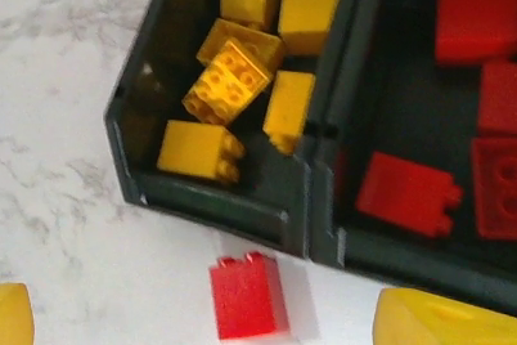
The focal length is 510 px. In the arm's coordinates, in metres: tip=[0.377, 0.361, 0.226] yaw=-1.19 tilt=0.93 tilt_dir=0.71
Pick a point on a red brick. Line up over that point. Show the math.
Red brick: at (246, 294)
Spot straight below the gripper: (359, 339)
Offset right in the picture ≈ -0.051 m
Offset up in the picture ≈ 0.021 m
Picture right, in the arm's axes = (cos(yaw), sin(yaw)) = (cos(-1.19), sin(-1.19)) = (0.372, -0.928)
Picture up, in the arm's axes = (-sin(yaw), cos(yaw)) = (0.928, 0.372)
Move = offset right * picture right + offset up * picture up = -0.051 * (0.372, -0.928) + 0.021 * (0.928, 0.372) = (0.001, 0.055) m
Goal = tip + move = (0.377, 0.361) + (0.001, 0.055) = (0.378, 0.416) m
Distance to move = sqrt(0.001^2 + 0.055^2) = 0.055 m
Lined up before moving (within 0.02 m)? 0.055 >= 0.02, so no
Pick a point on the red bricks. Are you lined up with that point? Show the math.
Red bricks: at (484, 128)
Spot straight below the gripper: (359, 339)
Offset right in the picture ≈ 0.079 m
Offset up in the picture ≈ 0.100 m
Picture right, in the arm's axes = (cos(yaw), sin(yaw)) = (cos(-1.19), sin(-1.19)) = (0.372, -0.928)
Picture up, in the arm's axes = (-sin(yaw), cos(yaw)) = (0.928, 0.372)
Move = offset right * picture right + offset up * picture up = 0.079 * (0.372, -0.928) + 0.100 * (0.928, 0.372) = (0.122, -0.036) m
Goal = tip + move = (0.377, 0.361) + (0.122, -0.036) = (0.499, 0.325) m
Distance to move = sqrt(0.122^2 + (-0.036)^2) = 0.127 m
Lined up (within 0.02 m)? 0.127 >= 0.02, so no
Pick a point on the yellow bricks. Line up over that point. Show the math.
Yellow bricks: at (239, 68)
Spot straight below the gripper: (359, 339)
Offset right in the picture ≈ -0.044 m
Offset up in the picture ≈ 0.146 m
Picture right, in the arm's axes = (cos(yaw), sin(yaw)) = (cos(-1.19), sin(-1.19)) = (0.372, -0.928)
Picture up, in the arm's axes = (-sin(yaw), cos(yaw)) = (0.928, 0.372)
Move = offset right * picture right + offset up * picture up = -0.044 * (0.372, -0.928) + 0.146 * (0.928, 0.372) = (0.119, 0.095) m
Goal = tip + move = (0.377, 0.361) + (0.119, 0.095) = (0.496, 0.456) m
Distance to move = sqrt(0.119^2 + 0.095^2) = 0.152 m
Lined up before moving (within 0.02 m)? 0.152 >= 0.02, so no
